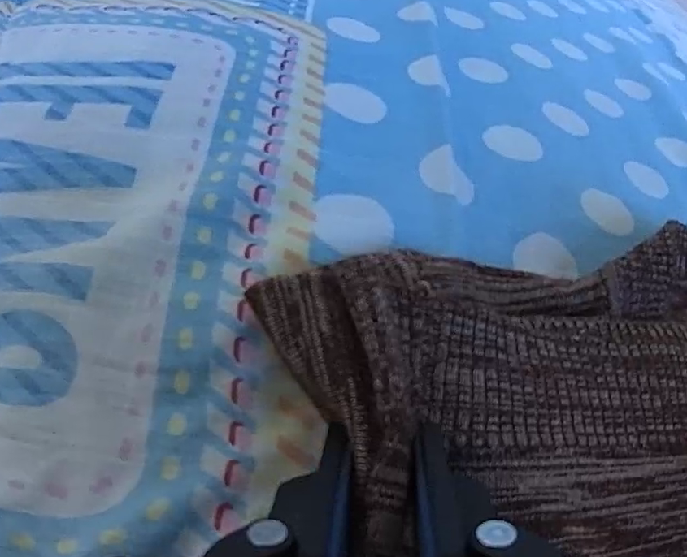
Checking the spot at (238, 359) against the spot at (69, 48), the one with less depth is the spot at (238, 359).
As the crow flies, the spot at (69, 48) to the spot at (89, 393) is 19 centimetres.
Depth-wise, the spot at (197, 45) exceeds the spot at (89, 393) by 10 centimetres.
